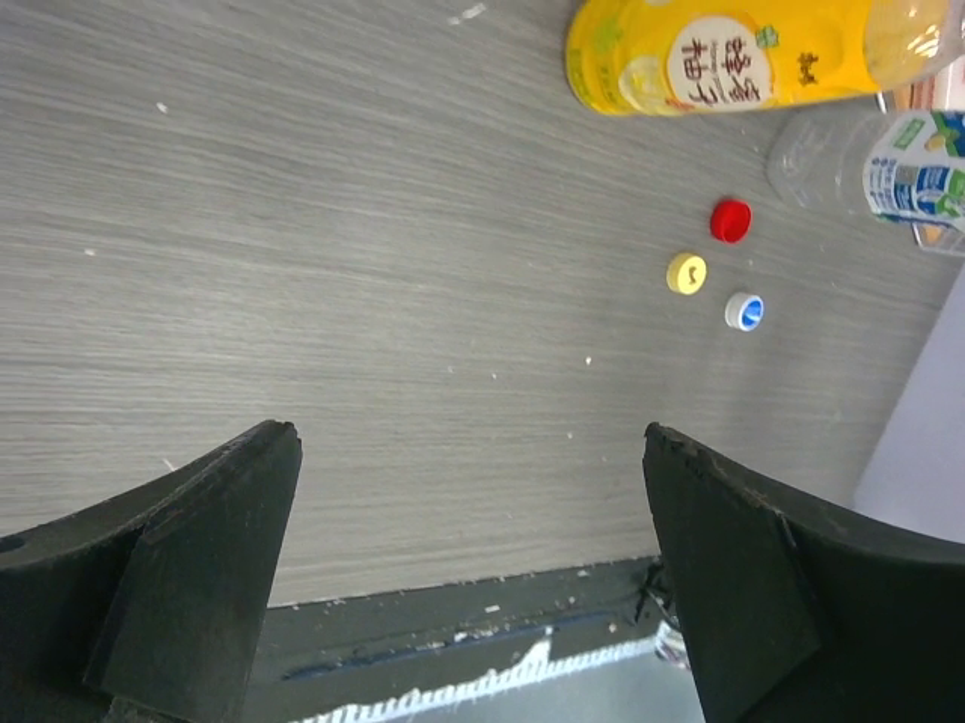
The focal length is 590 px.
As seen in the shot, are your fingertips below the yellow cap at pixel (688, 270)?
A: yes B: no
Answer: A
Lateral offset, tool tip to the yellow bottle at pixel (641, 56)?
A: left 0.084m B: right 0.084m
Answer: B
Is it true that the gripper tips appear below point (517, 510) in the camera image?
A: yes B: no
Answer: B
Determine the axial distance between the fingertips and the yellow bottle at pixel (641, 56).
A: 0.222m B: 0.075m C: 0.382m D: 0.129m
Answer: A
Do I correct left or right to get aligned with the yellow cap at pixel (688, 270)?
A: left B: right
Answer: B
